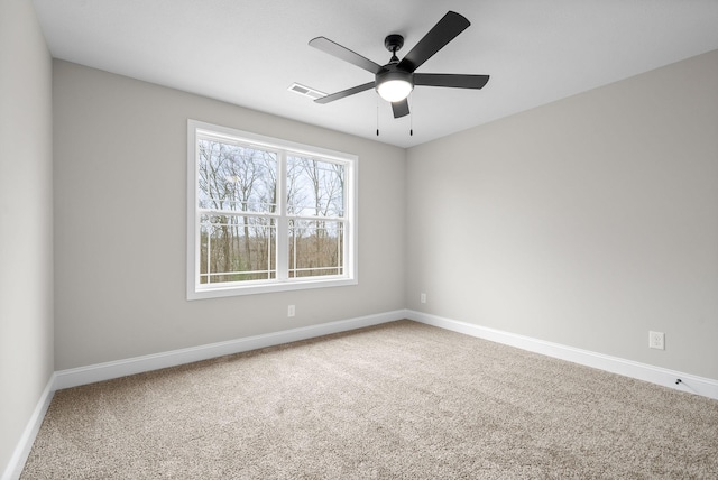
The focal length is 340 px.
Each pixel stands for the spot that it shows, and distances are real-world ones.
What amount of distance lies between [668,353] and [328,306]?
10.4 ft

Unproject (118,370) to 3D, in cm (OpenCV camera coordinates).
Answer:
(-195, 106, 275)

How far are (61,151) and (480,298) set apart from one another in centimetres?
417

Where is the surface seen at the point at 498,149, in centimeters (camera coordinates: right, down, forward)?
(157, -102, 382)

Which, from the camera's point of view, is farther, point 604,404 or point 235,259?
point 235,259

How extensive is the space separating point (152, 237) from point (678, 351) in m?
4.35

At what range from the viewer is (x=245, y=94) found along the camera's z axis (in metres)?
3.17

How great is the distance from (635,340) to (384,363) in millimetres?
2114

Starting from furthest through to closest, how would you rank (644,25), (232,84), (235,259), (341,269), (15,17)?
(341,269) → (235,259) → (232,84) → (644,25) → (15,17)

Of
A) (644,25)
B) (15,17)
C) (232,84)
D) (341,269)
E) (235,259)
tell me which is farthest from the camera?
(341,269)

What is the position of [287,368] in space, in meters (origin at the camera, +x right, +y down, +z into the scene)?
(-0.63, 1.13, 2.98)

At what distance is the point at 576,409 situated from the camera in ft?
7.44

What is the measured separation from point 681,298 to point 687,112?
1415 mm

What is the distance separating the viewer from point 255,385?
8.62 feet

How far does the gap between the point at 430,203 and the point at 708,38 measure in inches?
112

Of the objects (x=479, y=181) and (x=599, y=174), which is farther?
(x=479, y=181)

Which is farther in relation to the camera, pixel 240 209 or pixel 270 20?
pixel 240 209

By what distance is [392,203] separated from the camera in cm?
482

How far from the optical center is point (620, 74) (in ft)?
9.14

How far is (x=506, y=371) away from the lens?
2936mm

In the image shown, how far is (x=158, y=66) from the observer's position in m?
2.68

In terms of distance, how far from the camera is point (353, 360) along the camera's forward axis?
10.5 ft

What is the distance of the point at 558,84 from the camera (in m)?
2.96
